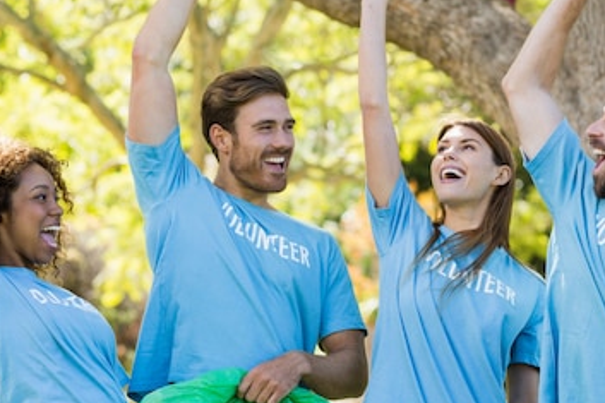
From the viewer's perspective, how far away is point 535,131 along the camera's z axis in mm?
3821

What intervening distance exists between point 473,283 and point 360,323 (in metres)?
0.33

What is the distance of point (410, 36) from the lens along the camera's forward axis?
678cm

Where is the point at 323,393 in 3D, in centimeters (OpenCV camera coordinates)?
(6, 51, 392)

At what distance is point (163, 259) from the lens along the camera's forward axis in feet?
12.8

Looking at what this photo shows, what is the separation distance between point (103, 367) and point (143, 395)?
0.26m

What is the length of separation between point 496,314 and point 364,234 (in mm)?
11314

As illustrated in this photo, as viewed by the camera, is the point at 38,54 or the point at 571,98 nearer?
the point at 571,98

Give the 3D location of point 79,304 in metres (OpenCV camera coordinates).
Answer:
(-0.57, 0.26, 3.79)

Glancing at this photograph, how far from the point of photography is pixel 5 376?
11.7 feet

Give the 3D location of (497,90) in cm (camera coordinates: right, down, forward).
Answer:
(87, -50, 648)

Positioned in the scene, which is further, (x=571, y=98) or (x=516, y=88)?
(x=571, y=98)

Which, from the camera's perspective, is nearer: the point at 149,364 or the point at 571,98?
the point at 149,364

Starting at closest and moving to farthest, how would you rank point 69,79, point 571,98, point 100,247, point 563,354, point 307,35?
point 563,354 → point 571,98 → point 69,79 → point 307,35 → point 100,247

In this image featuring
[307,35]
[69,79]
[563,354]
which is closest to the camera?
[563,354]

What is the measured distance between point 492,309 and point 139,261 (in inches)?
364

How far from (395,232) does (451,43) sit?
2586mm

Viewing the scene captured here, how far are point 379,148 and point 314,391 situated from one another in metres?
0.73

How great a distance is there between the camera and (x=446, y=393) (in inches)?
154

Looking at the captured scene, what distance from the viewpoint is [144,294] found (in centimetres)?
1454

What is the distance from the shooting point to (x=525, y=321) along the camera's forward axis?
4.08 metres

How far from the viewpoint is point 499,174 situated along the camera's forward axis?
4.27 m

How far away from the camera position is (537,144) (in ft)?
12.5
